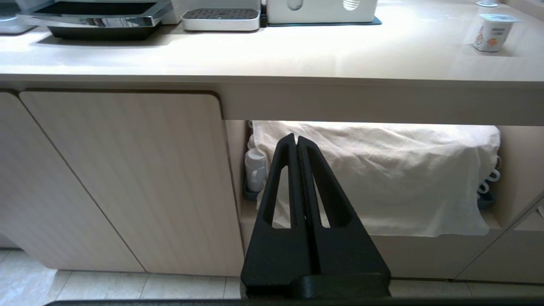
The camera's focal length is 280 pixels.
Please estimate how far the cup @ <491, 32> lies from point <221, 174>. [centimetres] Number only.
65.8

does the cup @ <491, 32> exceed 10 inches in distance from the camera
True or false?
true

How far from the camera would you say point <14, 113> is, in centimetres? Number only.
58.2

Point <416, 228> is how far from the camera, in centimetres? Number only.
84.3

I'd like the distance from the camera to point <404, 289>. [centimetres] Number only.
110.2

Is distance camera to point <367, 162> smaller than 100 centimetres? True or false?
true

